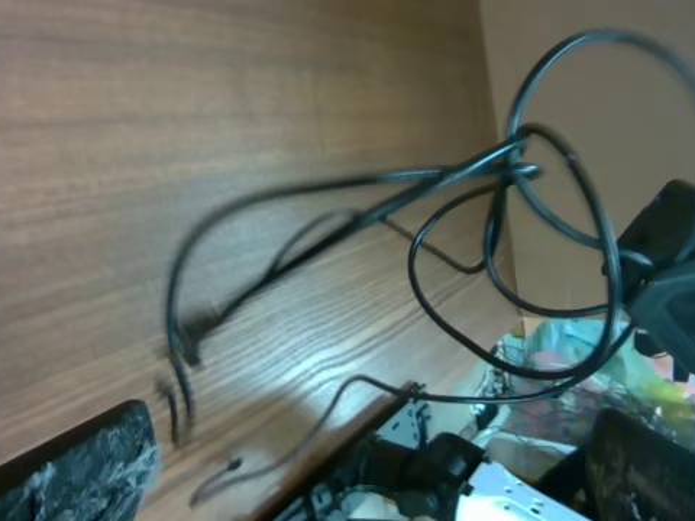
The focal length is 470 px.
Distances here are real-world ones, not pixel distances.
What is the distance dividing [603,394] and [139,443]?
2.622 meters

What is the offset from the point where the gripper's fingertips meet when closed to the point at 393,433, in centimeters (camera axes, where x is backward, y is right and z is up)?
(-51.1, 5.5, -19.1)

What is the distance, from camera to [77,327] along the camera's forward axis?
37.1 centimetres

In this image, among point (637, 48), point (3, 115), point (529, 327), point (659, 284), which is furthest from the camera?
point (529, 327)

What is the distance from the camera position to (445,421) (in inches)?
28.06

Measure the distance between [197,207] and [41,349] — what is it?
16.8cm

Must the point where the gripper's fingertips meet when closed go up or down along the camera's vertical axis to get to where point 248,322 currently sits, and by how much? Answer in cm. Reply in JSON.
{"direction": "down", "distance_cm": 2.8}

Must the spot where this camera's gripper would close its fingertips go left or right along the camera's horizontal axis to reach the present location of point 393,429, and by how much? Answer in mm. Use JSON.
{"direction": "right", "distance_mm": 55}

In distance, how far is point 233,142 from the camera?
472 mm

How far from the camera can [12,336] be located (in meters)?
0.342

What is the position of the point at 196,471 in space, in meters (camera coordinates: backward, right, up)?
(-0.440, -0.139, -0.194)

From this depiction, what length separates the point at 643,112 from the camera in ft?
2.389

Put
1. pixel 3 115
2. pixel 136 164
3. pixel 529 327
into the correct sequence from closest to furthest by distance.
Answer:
pixel 3 115
pixel 136 164
pixel 529 327

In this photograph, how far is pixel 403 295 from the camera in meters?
0.669

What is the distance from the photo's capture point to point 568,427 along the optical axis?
2.378m

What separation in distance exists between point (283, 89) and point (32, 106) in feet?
0.788

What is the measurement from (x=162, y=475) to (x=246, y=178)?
0.931 feet

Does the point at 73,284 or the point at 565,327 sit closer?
the point at 73,284

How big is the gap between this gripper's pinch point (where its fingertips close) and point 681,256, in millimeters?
156

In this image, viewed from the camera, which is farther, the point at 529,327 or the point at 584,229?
the point at 529,327

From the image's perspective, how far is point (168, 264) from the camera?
1.387 feet

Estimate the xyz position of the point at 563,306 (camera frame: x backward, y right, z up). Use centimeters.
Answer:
(-90.2, 43.0, -9.0)

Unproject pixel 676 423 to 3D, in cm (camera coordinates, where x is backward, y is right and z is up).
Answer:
(-206.3, 153.2, -75.7)

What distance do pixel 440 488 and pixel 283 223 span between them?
32.0 centimetres

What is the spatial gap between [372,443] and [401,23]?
575 mm

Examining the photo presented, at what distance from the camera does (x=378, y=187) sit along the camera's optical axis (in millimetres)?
631
